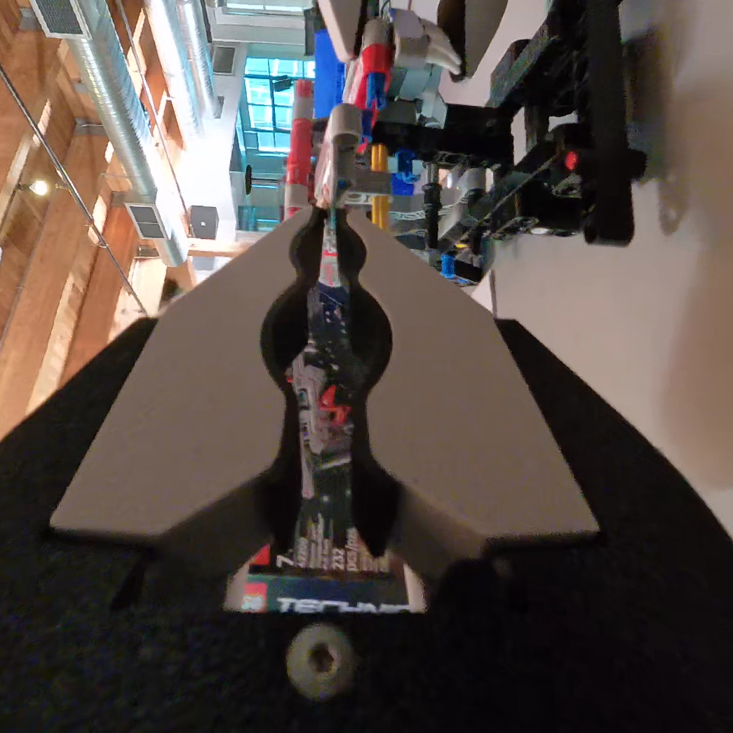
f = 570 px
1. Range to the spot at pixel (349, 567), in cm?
39.2cm
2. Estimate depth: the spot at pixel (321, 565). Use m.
0.391m
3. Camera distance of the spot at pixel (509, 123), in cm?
16.9cm
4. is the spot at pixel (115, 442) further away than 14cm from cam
no
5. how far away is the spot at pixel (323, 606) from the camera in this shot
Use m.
0.395m
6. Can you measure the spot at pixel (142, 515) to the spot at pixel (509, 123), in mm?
154mm
